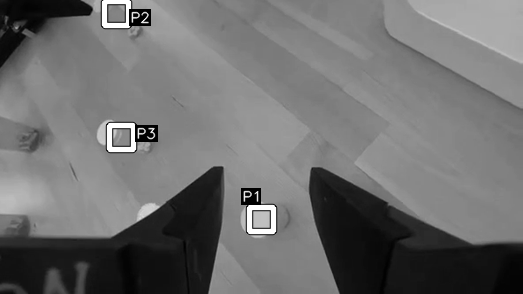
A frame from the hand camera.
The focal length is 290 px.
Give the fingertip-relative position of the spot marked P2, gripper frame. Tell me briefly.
Move 16.4 centimetres left, 7.2 centimetres up and 29.1 centimetres forward.
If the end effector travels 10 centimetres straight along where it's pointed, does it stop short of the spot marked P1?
nope
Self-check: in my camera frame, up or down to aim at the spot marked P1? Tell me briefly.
In the picture, down.
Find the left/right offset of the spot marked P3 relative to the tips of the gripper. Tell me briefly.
My estimate is 12.8 centimetres left.
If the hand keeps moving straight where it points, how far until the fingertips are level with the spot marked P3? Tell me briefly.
17.3 centimetres in the pointing direction.
